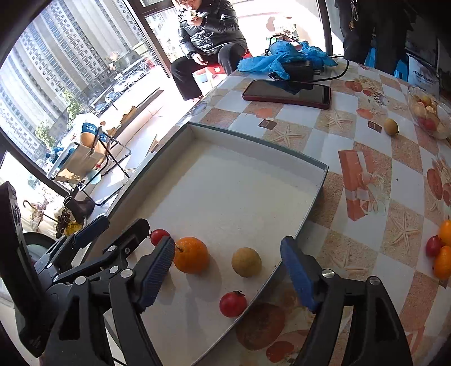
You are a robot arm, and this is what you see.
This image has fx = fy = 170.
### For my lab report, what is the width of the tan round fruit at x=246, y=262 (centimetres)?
I'd say 2.7 cm.

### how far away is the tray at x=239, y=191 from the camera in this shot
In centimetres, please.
19.8 cm from the camera.

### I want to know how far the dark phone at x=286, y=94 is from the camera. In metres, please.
Depth: 0.260 m.

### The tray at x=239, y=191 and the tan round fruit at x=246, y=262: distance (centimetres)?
Around 8.6 cm, point to point.

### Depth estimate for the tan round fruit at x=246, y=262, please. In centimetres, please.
Its depth is about 13.5 cm.

